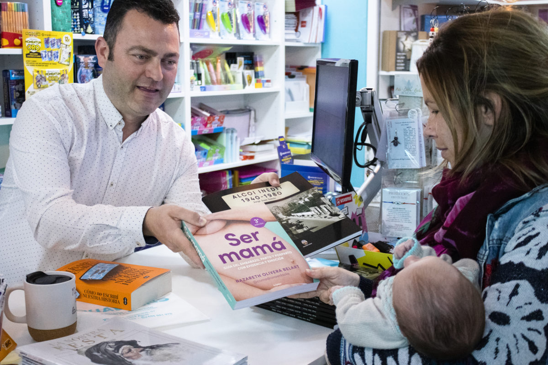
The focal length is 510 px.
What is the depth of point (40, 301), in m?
0.998
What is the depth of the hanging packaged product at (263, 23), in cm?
392.6
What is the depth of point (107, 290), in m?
1.217
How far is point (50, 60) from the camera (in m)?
2.557
